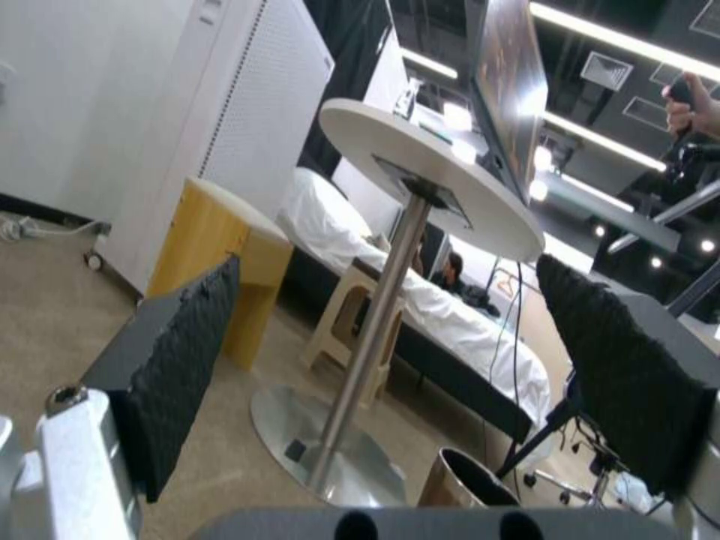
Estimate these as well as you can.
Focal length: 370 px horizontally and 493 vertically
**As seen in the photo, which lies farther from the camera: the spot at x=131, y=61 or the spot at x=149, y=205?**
the spot at x=131, y=61

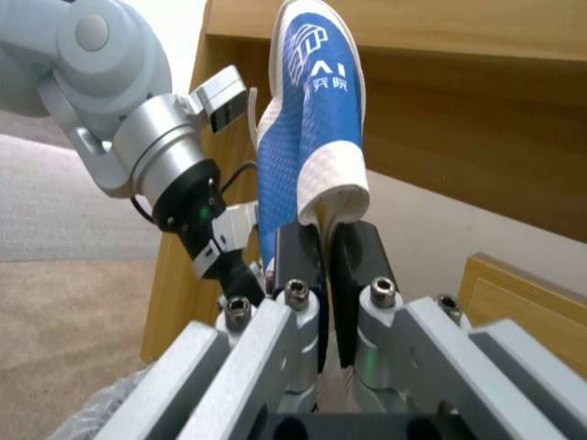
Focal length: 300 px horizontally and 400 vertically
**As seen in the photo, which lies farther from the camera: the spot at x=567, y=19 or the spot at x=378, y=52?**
the spot at x=378, y=52

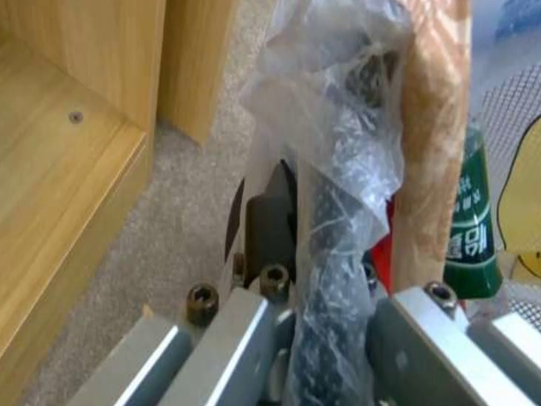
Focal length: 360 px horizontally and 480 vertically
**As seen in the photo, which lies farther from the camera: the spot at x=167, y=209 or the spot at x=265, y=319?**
the spot at x=167, y=209

